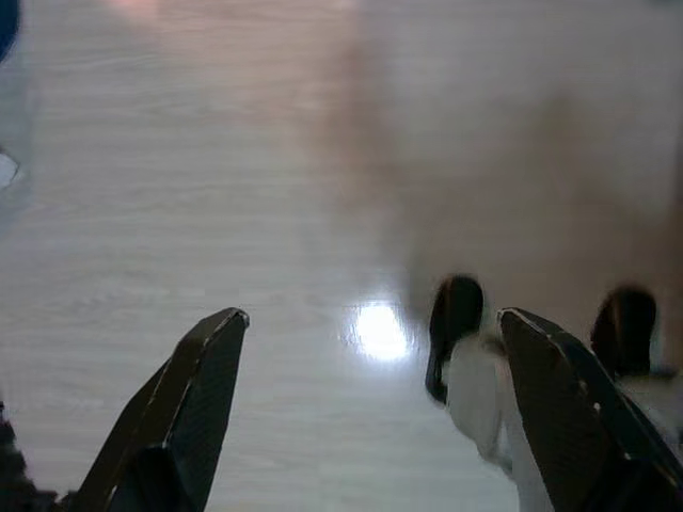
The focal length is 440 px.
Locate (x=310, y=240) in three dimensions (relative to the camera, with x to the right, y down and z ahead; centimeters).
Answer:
(-5.2, -2.2, 65.2)

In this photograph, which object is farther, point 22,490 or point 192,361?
point 22,490

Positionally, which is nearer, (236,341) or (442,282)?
(236,341)

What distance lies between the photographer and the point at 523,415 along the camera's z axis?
100 millimetres

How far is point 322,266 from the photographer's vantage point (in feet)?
2.14

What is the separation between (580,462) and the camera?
0.247 ft

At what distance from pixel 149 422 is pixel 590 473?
0.07m

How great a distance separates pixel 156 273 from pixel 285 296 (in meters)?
0.22

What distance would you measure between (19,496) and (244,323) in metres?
0.91

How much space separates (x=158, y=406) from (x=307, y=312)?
1.950ft

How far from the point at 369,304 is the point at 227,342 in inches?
22.00

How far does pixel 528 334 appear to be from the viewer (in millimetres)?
97

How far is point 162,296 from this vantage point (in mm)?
694

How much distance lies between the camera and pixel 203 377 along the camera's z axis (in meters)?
0.08

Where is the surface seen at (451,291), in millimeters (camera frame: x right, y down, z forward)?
(151, 51, 615)

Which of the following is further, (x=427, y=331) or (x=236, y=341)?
(x=427, y=331)

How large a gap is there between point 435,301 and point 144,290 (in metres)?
0.46

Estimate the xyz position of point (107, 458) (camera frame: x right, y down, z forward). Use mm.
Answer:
(-36, 31, 65)

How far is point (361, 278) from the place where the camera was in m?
0.65

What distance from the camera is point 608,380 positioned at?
0.08 m

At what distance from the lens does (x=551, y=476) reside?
8.5cm
